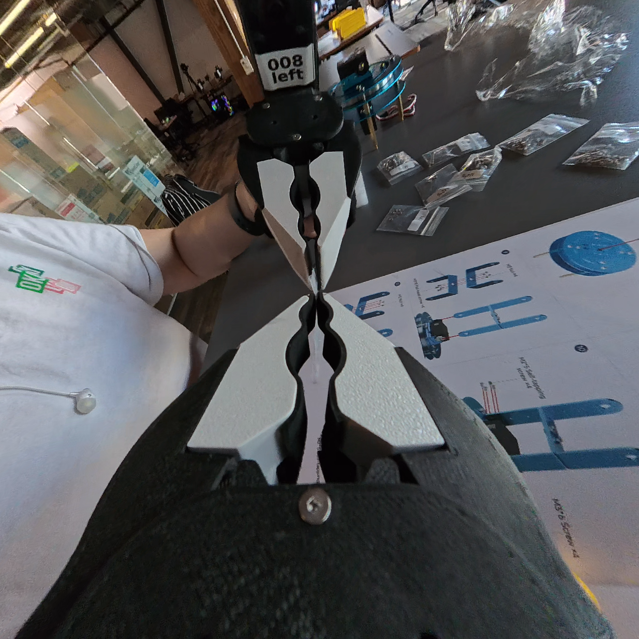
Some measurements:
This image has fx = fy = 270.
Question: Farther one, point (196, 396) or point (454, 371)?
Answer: Point (454, 371)

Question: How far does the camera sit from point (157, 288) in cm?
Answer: Roughly 38.2 centimeters

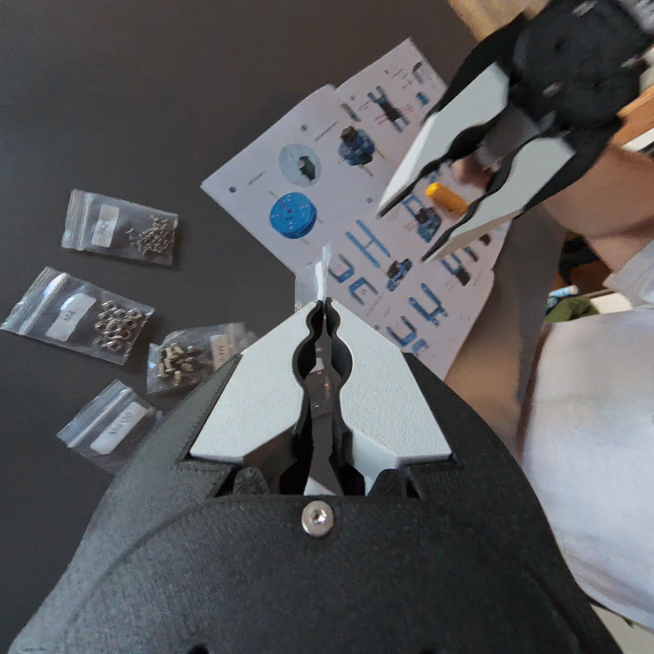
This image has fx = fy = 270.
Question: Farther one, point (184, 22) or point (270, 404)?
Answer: Point (184, 22)

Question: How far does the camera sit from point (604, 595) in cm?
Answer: Roughly 27.2 centimeters

